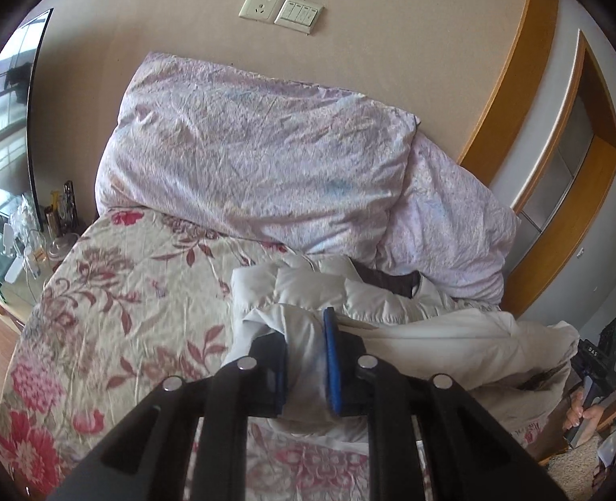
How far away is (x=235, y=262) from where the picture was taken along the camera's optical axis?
404mm

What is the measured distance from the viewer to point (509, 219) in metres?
0.586

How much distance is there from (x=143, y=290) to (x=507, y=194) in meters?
1.048

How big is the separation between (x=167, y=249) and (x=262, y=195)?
19.7cm

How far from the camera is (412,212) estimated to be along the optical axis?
52.6 centimetres

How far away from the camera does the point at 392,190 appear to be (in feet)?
1.608

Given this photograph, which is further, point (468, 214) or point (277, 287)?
point (468, 214)

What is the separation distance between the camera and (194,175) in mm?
392

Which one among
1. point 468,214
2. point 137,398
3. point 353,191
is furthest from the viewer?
point 468,214

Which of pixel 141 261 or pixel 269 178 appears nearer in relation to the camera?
pixel 141 261

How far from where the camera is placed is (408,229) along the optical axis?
0.528 metres

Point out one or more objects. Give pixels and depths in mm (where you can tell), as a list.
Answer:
- pillows (261, 162): 423 mm
- jacket (409, 334)

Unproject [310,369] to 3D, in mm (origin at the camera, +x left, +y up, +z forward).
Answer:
(-1, -46, 87)

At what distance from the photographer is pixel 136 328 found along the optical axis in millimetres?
245

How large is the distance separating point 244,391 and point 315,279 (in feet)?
0.876

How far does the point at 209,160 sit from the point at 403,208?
0.425 m

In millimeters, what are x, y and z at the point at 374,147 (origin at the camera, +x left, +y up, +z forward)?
(-134, 207, 450)

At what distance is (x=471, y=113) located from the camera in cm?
49.0
